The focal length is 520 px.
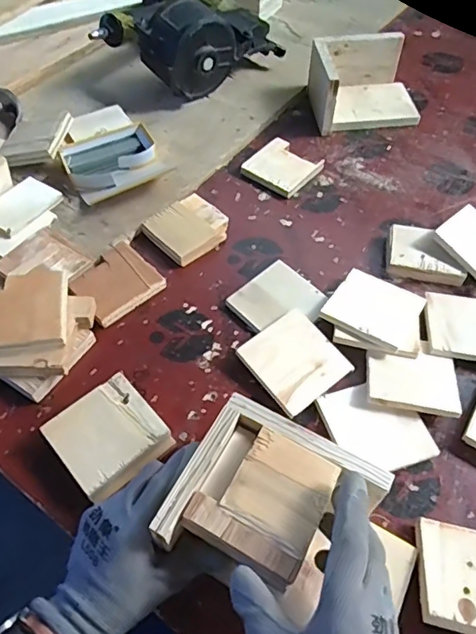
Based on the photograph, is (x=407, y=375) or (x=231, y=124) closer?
(x=407, y=375)

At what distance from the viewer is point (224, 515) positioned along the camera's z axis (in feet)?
1.272

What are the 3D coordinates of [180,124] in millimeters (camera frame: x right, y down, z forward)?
(-89, -293, 788)

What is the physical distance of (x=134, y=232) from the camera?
66.7 cm

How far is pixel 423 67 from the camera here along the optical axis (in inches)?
35.19

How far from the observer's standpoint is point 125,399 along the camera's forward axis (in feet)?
1.657

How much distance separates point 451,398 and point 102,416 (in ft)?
1.115

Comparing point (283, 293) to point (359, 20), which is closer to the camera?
point (283, 293)

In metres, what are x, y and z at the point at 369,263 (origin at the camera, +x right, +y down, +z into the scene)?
(0.162, -0.067, 0.651)

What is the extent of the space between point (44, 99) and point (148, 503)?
25.64 inches

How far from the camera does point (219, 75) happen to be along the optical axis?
0.807 meters

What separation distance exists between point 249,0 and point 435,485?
835mm

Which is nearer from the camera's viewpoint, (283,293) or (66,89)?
(283,293)

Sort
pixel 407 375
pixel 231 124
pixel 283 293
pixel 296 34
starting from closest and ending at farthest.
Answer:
pixel 407 375 < pixel 283 293 < pixel 231 124 < pixel 296 34

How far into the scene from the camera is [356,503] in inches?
14.28

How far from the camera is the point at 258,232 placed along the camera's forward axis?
675 millimetres

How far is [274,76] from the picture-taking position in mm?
861

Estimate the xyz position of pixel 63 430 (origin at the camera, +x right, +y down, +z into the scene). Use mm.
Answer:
(-162, 105, 487)

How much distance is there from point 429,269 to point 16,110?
627 mm

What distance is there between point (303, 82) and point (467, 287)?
0.452m

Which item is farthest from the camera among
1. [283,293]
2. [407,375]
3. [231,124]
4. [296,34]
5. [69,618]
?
[296,34]

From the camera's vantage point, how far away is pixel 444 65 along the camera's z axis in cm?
89.7

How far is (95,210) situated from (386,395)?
1.407ft
